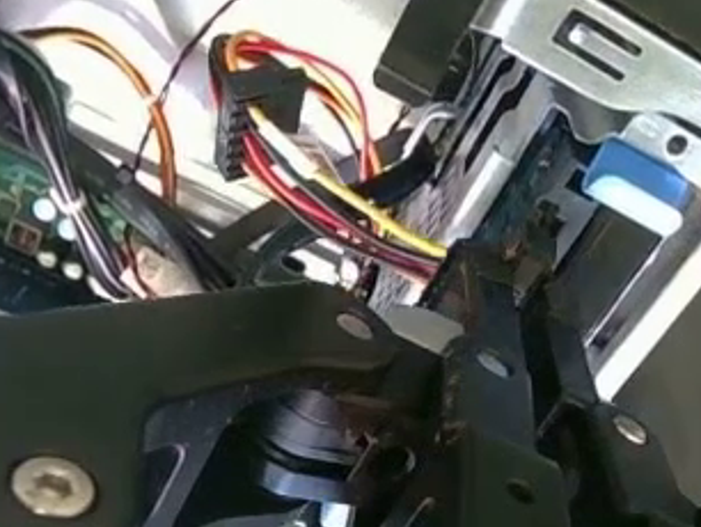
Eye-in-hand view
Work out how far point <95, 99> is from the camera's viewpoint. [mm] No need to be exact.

317 mm.

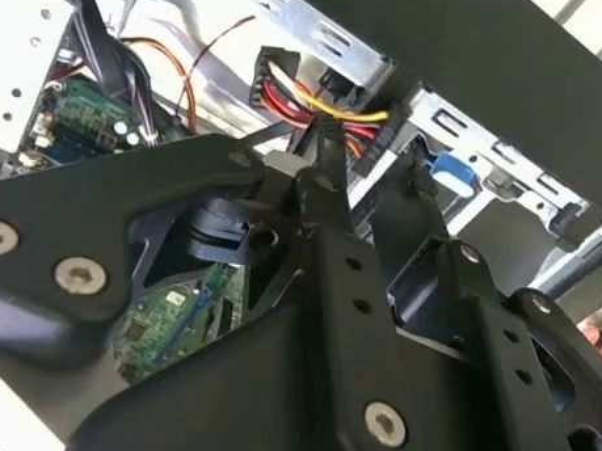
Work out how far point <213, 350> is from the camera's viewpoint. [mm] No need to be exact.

72 mm.

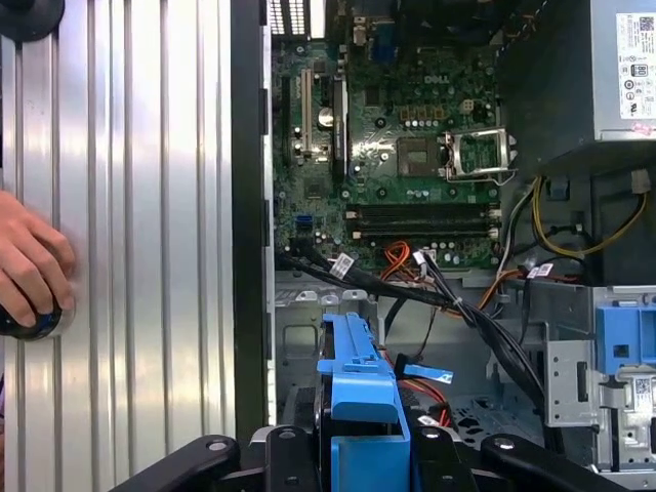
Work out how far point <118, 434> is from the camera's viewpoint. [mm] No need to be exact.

437 mm.

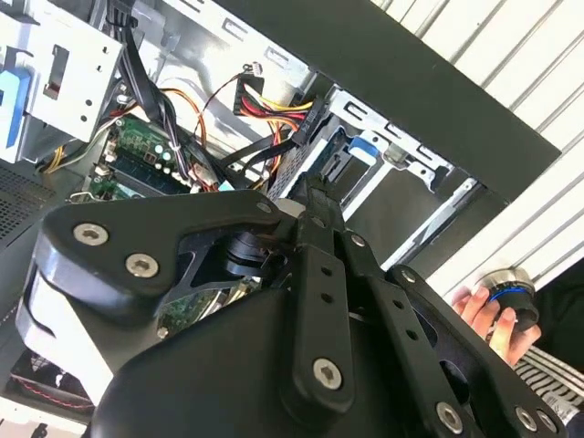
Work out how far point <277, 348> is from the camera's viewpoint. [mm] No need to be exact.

72 mm.

